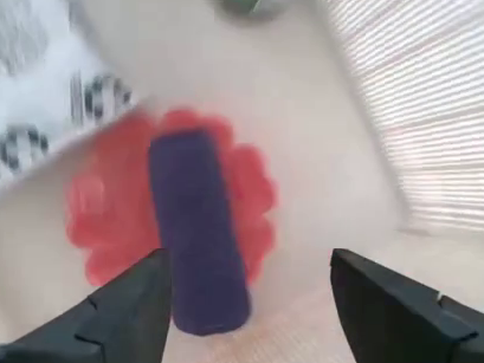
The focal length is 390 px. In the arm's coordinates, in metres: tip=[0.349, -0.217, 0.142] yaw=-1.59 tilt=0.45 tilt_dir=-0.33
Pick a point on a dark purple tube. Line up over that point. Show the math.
Dark purple tube: at (195, 229)
Where the gripper would land: (213, 242)
Gap right in the image ~ -0.010 m
Gap up in the image ~ 0.007 m
Image right, in the arm's axes = (cos(yaw), sin(yaw)) = (cos(-1.59), sin(-1.59)) = (-0.019, -1.000)
Image up, in the arm's axes = (-sin(yaw), cos(yaw)) = (1.000, -0.019)
Move = gap right * image right + gap up * image up = -0.010 * (-0.019, -1.000) + 0.007 * (1.000, -0.019) = (0.007, 0.010) m
Goal = tip + move = (0.349, -0.217) + (0.007, 0.010) = (0.356, -0.207) m
Distance to move = sqrt(0.007**2 + 0.010**2) = 0.012 m
Lined up before moving (within 0.02 m)? 0.012 < 0.02, so yes
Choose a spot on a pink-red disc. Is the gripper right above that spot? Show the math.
Pink-red disc: at (101, 208)
Where the gripper would land: (213, 242)
Gap right in the image ~ -0.064 m
Gap up in the image ~ 0.019 m
Image right, in the arm's axes = (cos(yaw), sin(yaw)) = (cos(-1.59), sin(-1.59)) = (-0.019, -1.000)
Image up, in the arm's axes = (-sin(yaw), cos(yaw)) = (1.000, -0.019)
Move = gap right * image right + gap up * image up = -0.064 * (-0.019, -1.000) + 0.019 * (1.000, -0.019) = (0.020, 0.064) m
Goal = tip + move = (0.349, -0.217) + (0.020, 0.064) = (0.369, -0.153) m
Distance to move = sqrt(0.020**2 + 0.064**2) = 0.067 m
Lined up (within 0.02 m)? 0.067 >= 0.02, so no
